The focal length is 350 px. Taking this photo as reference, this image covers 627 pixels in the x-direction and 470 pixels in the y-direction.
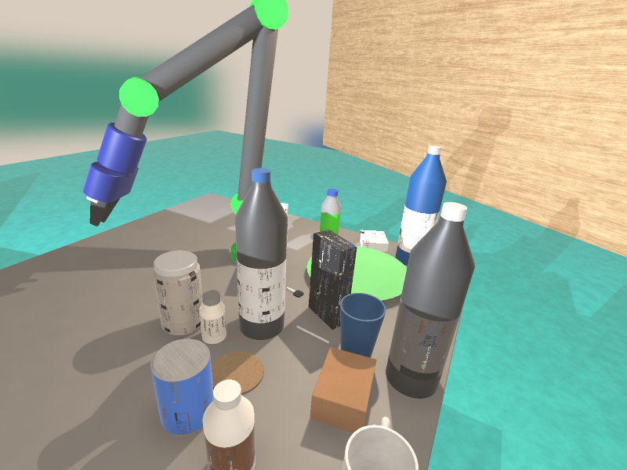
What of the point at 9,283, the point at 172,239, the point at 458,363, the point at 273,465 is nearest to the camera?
the point at 273,465

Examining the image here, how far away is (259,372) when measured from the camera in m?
0.573

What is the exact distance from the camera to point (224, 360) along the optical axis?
0.591 meters

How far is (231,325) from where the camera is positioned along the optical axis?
0.678 metres

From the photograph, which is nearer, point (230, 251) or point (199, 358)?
point (199, 358)

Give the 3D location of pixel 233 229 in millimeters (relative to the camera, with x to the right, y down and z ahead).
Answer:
(-247, -16, 1066)

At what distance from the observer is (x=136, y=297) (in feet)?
2.423

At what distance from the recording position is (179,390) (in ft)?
1.423

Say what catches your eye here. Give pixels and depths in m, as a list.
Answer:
- cup (358, 330): 0.559 m
- box (374, 240): 0.998 m
- bottle (331, 212): 0.977 m

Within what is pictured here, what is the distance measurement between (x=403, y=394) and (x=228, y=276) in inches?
18.49

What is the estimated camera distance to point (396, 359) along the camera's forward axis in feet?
1.795

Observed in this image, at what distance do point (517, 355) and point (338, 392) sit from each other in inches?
58.70

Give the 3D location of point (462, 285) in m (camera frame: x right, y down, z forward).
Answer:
(0.198, 0.068, 0.462)

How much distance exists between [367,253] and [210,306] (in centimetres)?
48.3

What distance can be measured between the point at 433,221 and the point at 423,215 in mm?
35

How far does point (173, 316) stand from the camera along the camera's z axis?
0.618 meters

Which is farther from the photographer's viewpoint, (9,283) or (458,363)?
(458,363)

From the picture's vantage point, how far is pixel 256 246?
561 mm
